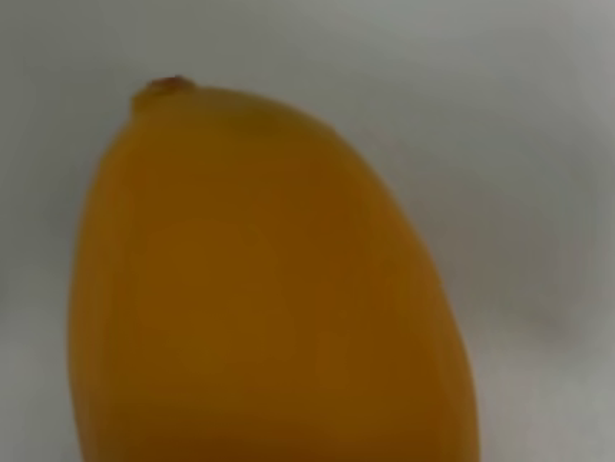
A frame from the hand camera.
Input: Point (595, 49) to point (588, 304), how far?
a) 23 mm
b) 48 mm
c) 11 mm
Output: b
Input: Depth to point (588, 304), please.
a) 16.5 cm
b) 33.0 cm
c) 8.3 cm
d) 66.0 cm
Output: a
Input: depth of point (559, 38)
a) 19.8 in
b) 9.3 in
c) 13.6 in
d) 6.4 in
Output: d
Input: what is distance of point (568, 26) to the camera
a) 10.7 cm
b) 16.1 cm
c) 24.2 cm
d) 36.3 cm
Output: b
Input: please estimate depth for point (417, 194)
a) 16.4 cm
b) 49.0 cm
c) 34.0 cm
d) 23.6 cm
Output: a
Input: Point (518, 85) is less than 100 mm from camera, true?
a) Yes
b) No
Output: b
